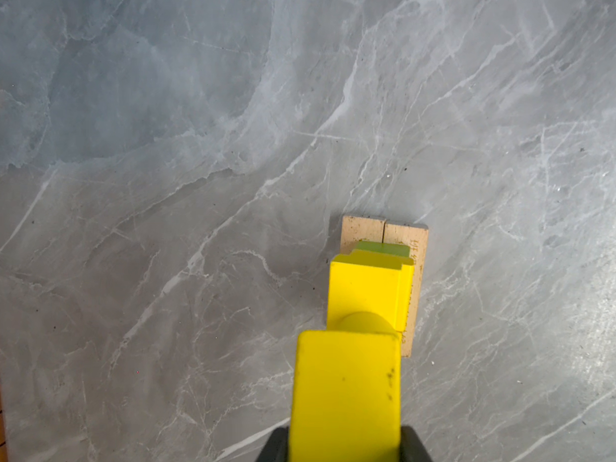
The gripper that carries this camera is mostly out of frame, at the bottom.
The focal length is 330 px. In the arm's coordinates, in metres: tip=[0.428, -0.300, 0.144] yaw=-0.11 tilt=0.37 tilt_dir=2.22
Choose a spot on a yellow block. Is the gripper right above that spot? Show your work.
Yellow block: at (345, 417)
Spot straight below the gripper: (340, 449)
Error right in the image ≈ 0.003 m
Error up in the image ≈ 0.013 m
Image right, in the arm's axes = (cos(yaw), sin(yaw)) = (cos(-0.11), sin(-0.11)) = (0.994, -0.110)
Image up, in the arm's axes = (-sin(yaw), cos(yaw)) = (0.110, 0.994)
Move = error right * image right + error up * image up = 0.003 * (0.994, -0.110) + 0.013 * (0.110, 0.994) = (0.004, 0.013) m
Target = tip + move = (0.428, -0.300) + (0.004, 0.013) = (0.432, -0.287) m
Length of the move = sqrt(0.004^2 + 0.013^2) = 0.014 m
Lined up (within 0.02 m)? 0.014 < 0.02, so yes
